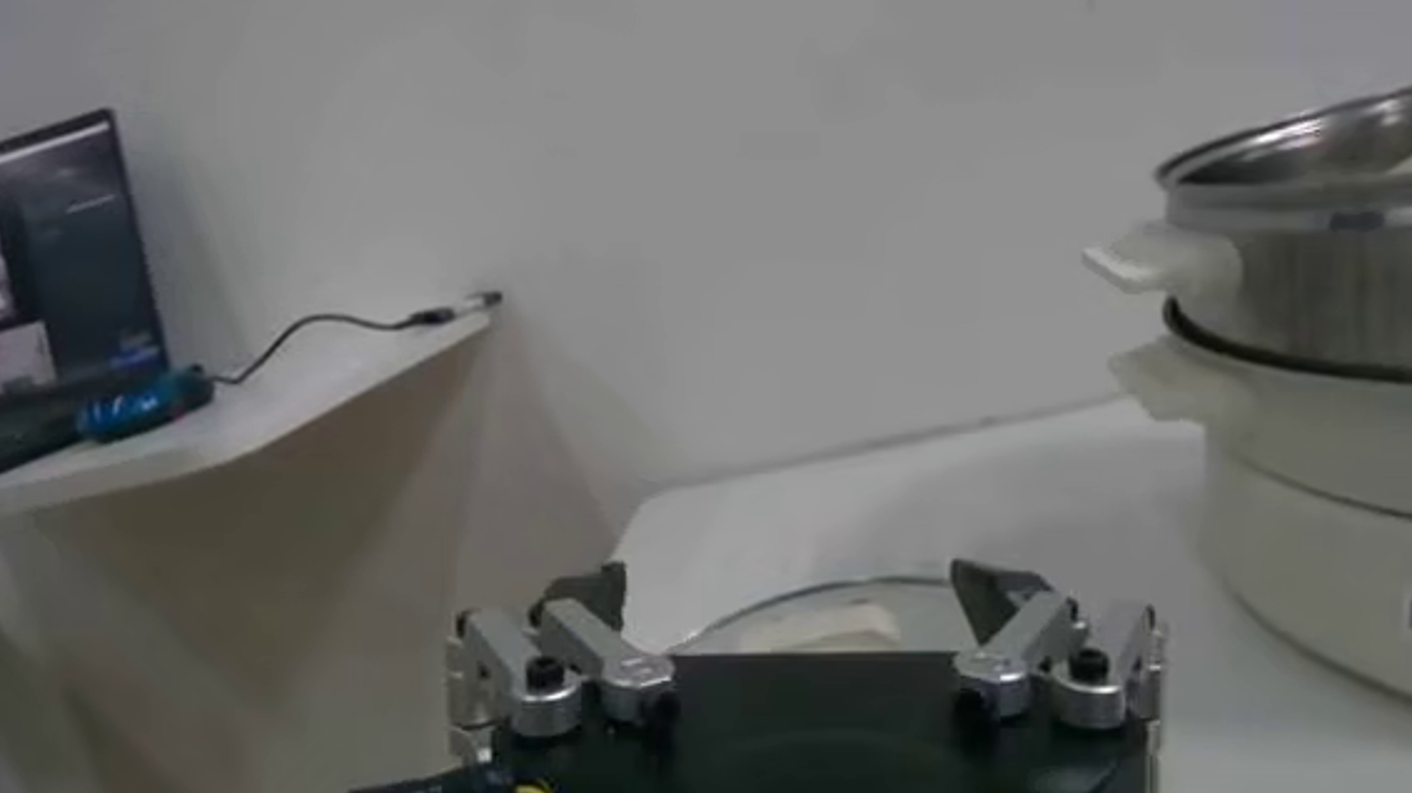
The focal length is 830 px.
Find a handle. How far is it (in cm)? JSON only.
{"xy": [1171, 260], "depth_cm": 34.9}
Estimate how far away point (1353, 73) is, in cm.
62.5
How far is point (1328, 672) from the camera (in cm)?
36.3
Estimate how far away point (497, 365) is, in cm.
78.6
